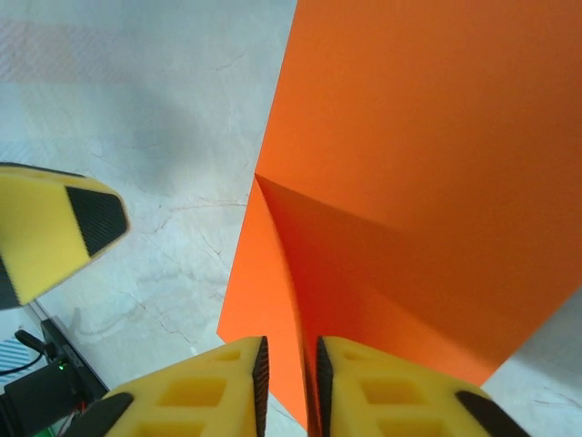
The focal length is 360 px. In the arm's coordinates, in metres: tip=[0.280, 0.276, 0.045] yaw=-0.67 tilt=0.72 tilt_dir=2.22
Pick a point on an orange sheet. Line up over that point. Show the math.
Orange sheet: at (416, 188)
Spot straight below the gripper: (360, 301)
Offset right in the picture ≈ 0.015 m
Offset up in the picture ≈ 0.040 m
Picture right, in the arm's axes = (cos(yaw), sin(yaw)) = (cos(-0.67), sin(-0.67)) = (0.784, -0.621)
Picture up, in the arm's axes = (-sin(yaw), cos(yaw)) = (0.621, 0.784)
Move = offset right · picture right + offset up · picture up = 0.015 · (0.784, -0.621) + 0.040 · (0.621, 0.784) = (0.037, 0.022) m
New position = tip + move = (0.280, 0.276) + (0.037, 0.022) = (0.317, 0.298) m
Length of the move = √(0.037² + 0.022²) = 0.043 m
Lined up to begin with (within 0.02 m)? 0.043 ≥ 0.02, so no
